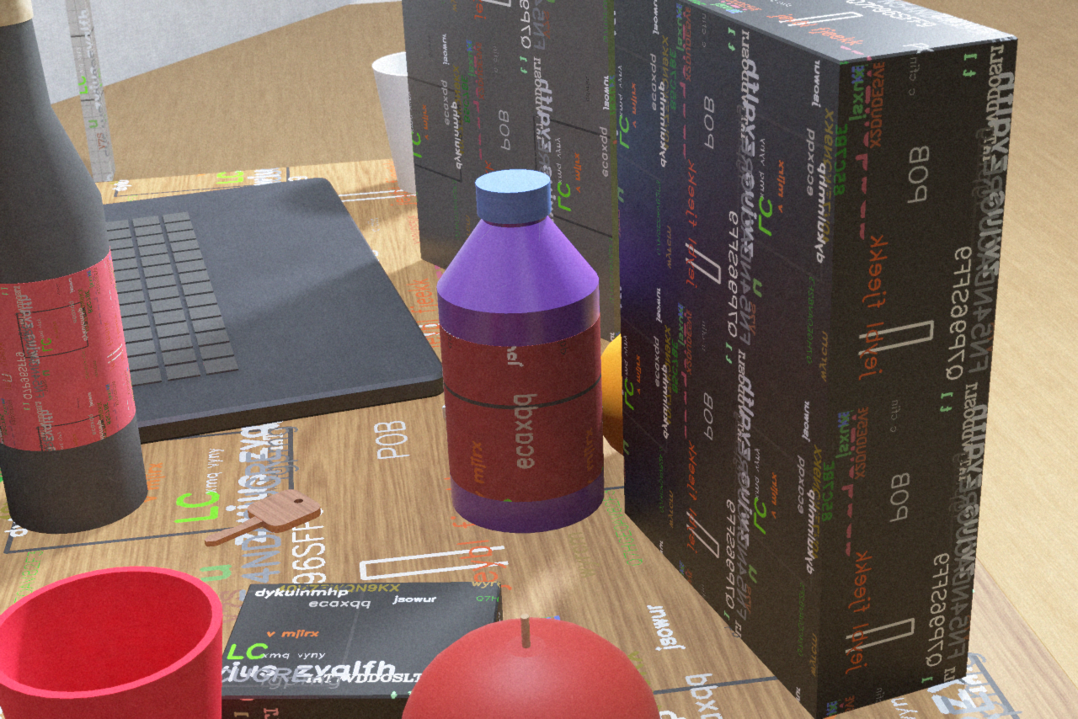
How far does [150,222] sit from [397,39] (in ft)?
12.376

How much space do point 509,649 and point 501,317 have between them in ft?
0.642

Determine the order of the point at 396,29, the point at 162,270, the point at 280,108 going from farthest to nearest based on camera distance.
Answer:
the point at 396,29
the point at 280,108
the point at 162,270

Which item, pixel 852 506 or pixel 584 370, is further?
pixel 584 370

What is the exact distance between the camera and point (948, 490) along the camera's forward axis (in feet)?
1.752

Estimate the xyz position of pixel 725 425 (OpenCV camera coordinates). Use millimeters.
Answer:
(66, 24, 575)

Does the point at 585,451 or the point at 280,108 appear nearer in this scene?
the point at 585,451

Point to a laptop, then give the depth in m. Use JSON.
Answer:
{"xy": [258, 311], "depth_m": 0.883}

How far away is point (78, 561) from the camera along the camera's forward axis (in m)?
0.669

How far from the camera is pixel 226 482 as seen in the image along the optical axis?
0.727 meters

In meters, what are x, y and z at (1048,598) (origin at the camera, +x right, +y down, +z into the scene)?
(0.596, 0.280, 1.891)

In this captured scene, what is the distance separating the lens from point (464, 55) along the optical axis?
88.3cm

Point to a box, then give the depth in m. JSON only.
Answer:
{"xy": [344, 646], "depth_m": 0.554}

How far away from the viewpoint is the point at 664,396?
0.622 metres

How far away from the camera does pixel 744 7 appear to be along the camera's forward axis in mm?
528

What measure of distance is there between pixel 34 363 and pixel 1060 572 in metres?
1.551

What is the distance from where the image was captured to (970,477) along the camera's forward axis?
53.6 cm

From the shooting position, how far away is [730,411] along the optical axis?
56.9 centimetres
